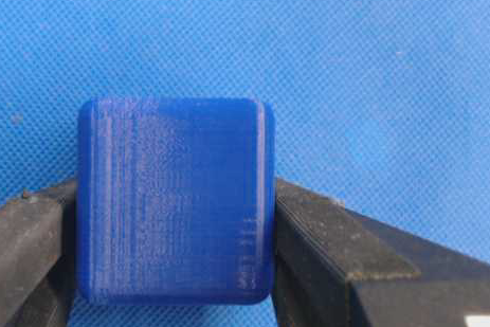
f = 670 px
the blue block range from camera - 13.0 cm
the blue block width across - 3.8 cm
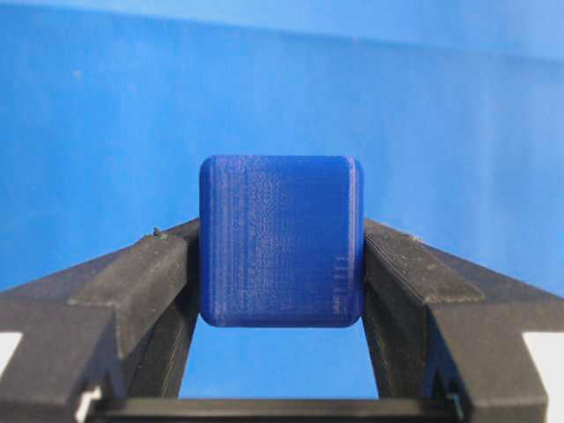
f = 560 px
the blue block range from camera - 12.7 cm
